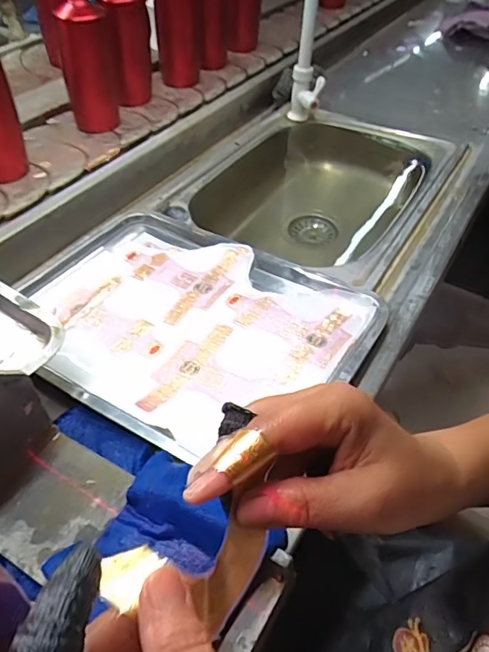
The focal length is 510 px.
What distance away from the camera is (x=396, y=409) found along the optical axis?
1.038 meters

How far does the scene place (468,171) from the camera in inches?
31.59

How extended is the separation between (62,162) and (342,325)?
0.514 m

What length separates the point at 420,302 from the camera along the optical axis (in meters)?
0.581

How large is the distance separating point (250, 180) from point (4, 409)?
0.631 m

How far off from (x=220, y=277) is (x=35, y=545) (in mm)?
348

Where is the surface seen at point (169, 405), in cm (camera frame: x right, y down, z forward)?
(-7.0, 7.4, 47.3)

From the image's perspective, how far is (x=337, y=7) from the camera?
137.8 cm

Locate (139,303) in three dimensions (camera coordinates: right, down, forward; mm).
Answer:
(-120, -26, 581)

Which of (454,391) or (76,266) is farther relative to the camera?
(454,391)

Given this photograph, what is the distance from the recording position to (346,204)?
922 millimetres

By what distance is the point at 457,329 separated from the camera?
4.136ft

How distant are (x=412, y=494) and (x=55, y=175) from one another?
691mm

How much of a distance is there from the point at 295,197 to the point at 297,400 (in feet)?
2.453

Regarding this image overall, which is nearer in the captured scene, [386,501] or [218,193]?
[386,501]

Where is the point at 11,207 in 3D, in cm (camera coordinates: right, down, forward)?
(-31.1, -15.8, 67.5)

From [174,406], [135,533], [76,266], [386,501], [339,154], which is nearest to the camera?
[386,501]

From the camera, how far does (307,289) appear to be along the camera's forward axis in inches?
23.37

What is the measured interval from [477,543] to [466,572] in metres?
0.018

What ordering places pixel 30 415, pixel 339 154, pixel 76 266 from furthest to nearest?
pixel 339 154, pixel 76 266, pixel 30 415

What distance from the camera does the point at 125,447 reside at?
0.448m

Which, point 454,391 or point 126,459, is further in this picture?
point 454,391

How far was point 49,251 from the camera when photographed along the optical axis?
0.708 metres
